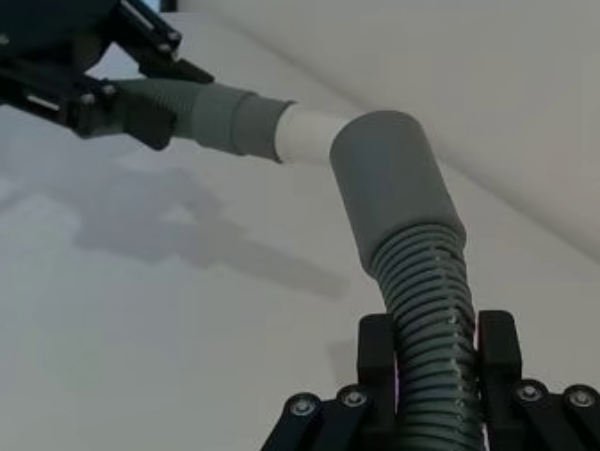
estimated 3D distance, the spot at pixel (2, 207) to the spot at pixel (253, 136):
10 in
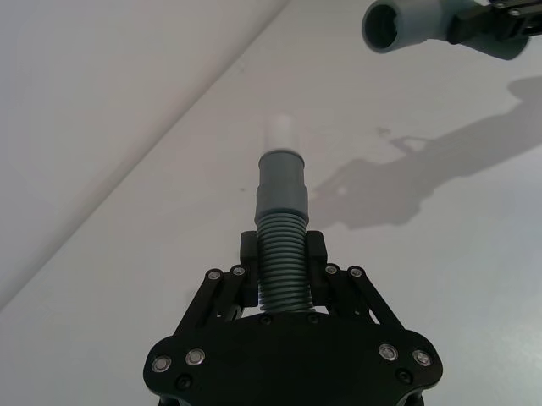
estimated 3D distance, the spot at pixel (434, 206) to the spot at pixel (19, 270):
16 in
